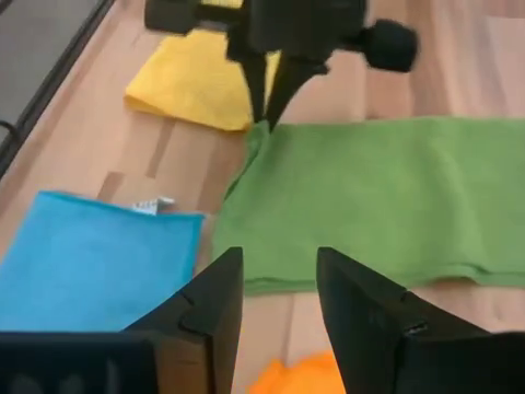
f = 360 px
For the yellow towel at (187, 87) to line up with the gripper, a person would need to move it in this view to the right.
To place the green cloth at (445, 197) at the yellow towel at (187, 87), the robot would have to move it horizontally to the left in the image.
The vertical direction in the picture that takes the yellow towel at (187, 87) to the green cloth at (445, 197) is down.
